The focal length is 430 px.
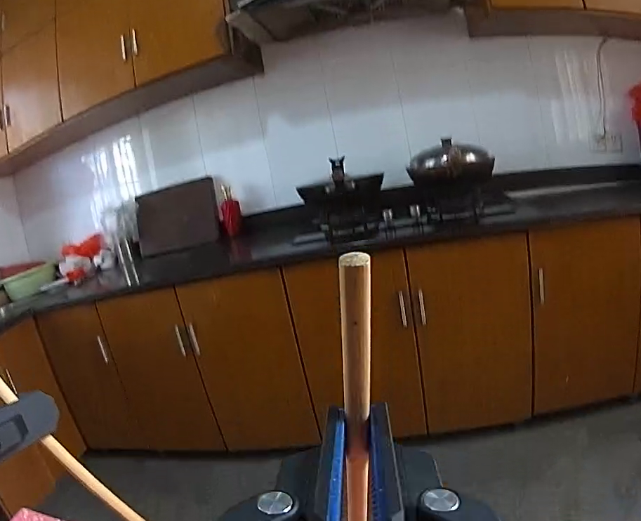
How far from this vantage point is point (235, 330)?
141.1cm

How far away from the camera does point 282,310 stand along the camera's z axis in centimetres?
136.9

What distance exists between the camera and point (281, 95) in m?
1.788

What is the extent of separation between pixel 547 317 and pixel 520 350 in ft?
0.462

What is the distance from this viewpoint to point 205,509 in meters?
1.285

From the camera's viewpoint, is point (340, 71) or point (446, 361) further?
point (340, 71)

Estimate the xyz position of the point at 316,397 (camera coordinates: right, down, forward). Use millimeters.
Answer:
(-18, 465, 1428)

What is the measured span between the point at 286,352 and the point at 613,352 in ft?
3.719

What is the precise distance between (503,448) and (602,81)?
161.6 cm

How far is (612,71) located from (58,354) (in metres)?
2.731

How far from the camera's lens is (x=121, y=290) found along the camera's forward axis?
4.777ft

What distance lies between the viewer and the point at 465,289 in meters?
1.266

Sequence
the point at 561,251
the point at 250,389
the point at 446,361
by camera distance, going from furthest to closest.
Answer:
the point at 250,389
the point at 446,361
the point at 561,251

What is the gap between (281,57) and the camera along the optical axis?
1756 mm

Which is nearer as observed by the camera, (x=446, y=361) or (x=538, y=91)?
(x=446, y=361)

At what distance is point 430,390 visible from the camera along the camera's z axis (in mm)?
1362

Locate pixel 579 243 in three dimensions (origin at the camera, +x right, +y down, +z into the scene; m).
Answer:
(0.794, -0.072, 1.171)

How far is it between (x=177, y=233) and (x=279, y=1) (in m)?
1.097

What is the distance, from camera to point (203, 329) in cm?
143.0

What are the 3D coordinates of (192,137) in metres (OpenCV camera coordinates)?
(-0.595, -0.575, 1.893)

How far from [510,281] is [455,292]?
17.9 centimetres

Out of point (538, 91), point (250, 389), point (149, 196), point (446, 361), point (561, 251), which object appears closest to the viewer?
point (561, 251)

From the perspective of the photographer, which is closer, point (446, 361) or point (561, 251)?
point (561, 251)
